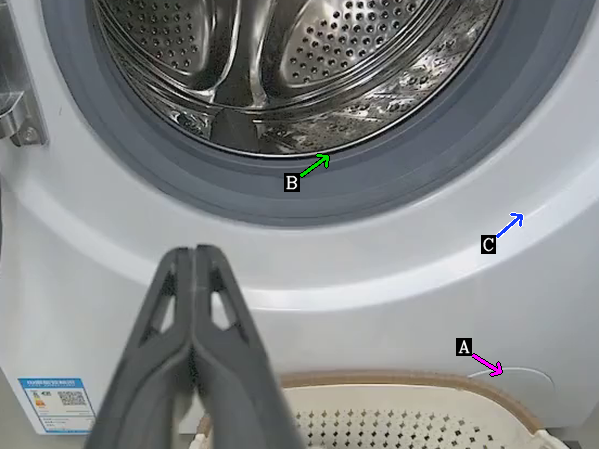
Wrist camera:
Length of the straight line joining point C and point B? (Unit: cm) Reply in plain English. The distance from point C to point B is 16.0 cm.
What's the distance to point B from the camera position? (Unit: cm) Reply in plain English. Seen from the camera, point B lies at a depth of 49.0 cm.
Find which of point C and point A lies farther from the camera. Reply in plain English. Between point C and point A, the greater distance from the camera belongs to point A.
